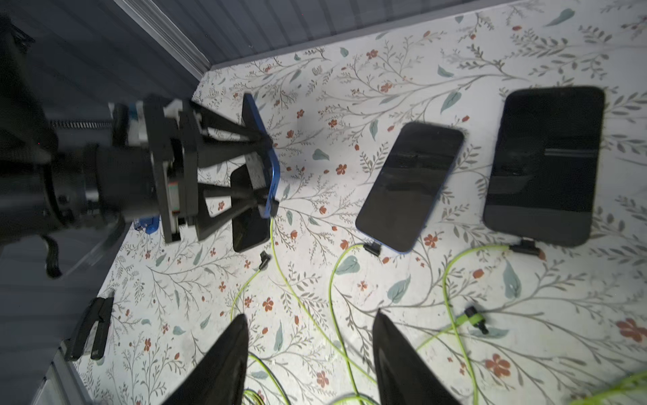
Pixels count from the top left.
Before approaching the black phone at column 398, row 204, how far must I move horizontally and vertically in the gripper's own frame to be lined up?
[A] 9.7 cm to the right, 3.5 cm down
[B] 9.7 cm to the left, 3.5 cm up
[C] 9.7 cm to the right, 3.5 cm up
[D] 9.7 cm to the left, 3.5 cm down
[A]
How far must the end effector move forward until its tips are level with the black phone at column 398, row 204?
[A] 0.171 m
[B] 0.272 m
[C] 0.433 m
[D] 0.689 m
[A]
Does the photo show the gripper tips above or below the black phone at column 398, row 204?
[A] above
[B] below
[B]
